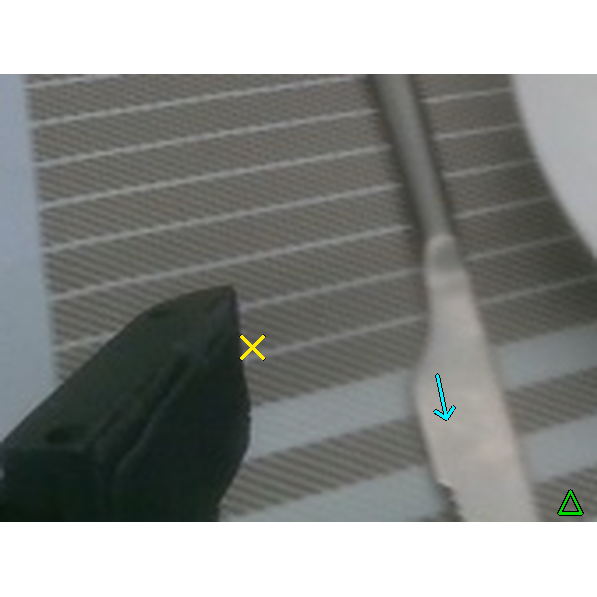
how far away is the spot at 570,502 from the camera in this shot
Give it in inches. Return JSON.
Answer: {"value_in": 6.5}
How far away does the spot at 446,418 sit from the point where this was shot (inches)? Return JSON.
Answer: {"value_in": 6.9}
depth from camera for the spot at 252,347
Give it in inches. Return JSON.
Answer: {"value_in": 7.2}
